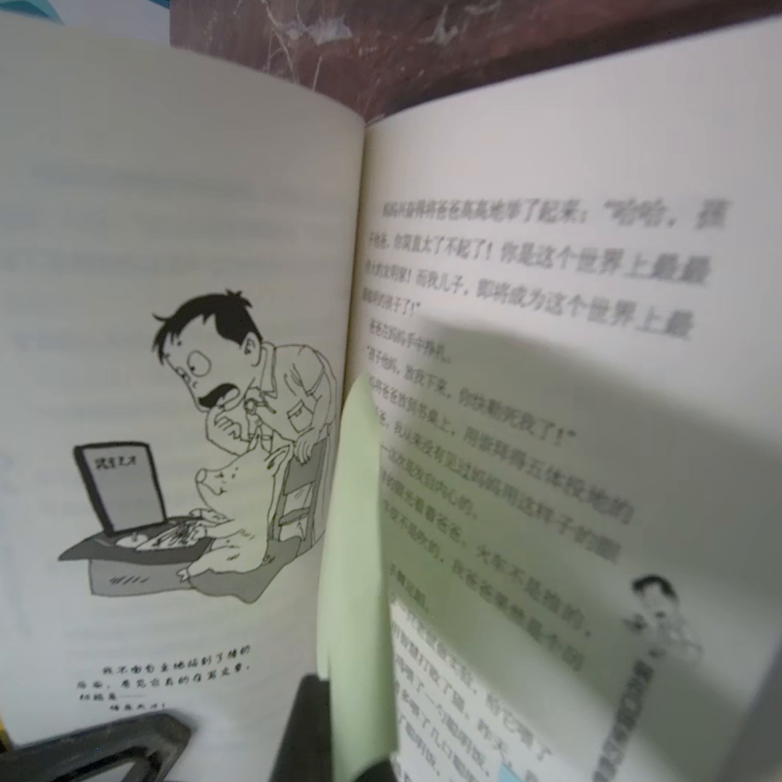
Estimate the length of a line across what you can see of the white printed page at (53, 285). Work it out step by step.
True size ≈ 18.1 cm
Opposite edges: (14, 740), (75, 31)
Size in the image = √((75 − 14)² + (740 − 31)²) = 712 px
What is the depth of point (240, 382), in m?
0.126
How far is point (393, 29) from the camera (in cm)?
15.8
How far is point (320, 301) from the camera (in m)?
0.135
